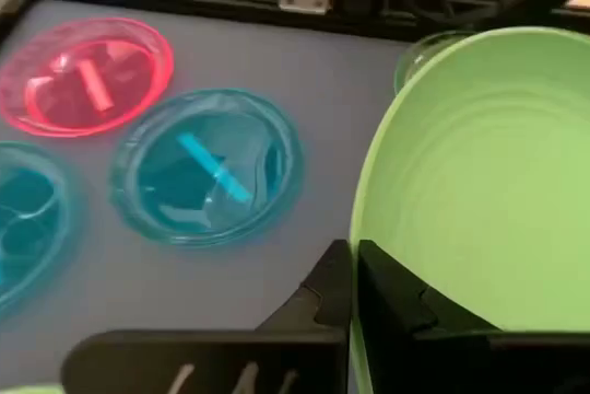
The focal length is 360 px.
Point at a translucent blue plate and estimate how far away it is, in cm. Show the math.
Position in the image: (208, 167)
Edge pixels: (113, 167), (302, 167)
Span in pixels = 302 − 113 = 189 px
Real span ≈ 16.1 cm
Distance = focal length × real span ÷ span in pixels = 360 × 16.1 ÷ 189 = 30.7 cm
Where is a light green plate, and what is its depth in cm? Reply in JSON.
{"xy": [510, 201], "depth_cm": 15.1}
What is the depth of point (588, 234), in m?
0.153
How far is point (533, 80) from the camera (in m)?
0.151
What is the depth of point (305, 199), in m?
0.283
